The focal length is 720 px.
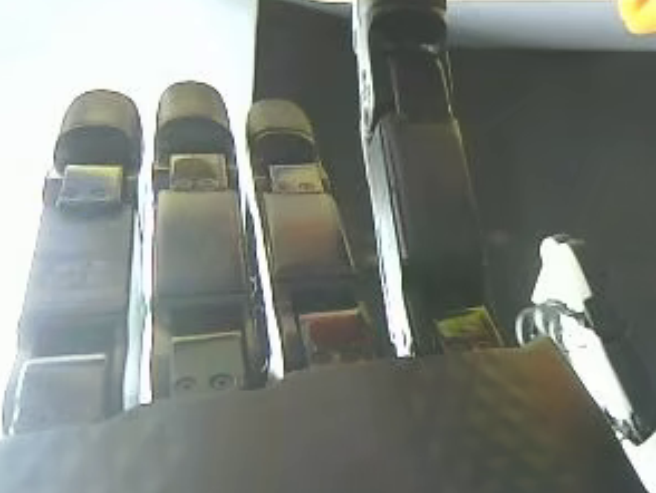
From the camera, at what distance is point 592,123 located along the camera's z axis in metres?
0.694

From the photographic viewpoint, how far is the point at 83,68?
0.472m

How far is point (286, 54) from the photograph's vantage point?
22.22 inches

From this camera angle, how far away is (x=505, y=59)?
2.338ft

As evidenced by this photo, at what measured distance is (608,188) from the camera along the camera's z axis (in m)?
0.697
